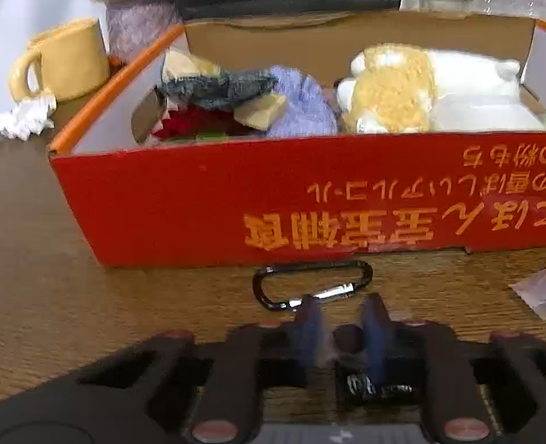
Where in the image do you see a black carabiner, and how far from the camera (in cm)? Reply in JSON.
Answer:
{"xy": [310, 281], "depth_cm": 19.9}

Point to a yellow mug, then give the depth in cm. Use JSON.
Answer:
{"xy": [63, 59], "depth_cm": 42.8}

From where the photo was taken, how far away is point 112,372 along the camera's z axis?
0.082 m

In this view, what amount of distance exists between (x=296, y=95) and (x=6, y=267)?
0.742 ft

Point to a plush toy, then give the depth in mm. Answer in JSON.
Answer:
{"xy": [403, 91], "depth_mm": 237}

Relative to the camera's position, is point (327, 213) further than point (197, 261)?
No

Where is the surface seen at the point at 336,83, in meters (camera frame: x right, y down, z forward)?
(0.055, -0.124, 0.371)

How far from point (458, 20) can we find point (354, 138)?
255 mm

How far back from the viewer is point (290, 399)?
15.2 cm

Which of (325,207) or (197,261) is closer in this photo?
(325,207)

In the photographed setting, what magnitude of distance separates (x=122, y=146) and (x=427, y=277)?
0.185m

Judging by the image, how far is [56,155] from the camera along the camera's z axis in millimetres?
178

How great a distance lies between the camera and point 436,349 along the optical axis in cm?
8.6

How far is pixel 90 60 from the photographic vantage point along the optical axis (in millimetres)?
451

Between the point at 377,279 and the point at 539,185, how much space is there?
86 mm

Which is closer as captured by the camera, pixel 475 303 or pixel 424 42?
pixel 475 303

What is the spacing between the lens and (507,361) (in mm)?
77

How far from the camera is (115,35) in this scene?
0.511 m

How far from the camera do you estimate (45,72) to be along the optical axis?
0.433 m

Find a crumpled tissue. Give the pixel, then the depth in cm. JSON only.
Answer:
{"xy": [14, 117], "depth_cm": 39.6}

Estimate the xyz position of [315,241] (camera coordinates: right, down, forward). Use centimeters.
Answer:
(1.9, 0.9, 19.5)

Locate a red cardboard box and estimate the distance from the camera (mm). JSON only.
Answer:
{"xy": [403, 194], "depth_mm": 173}

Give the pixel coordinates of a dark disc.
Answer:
(345, 338)
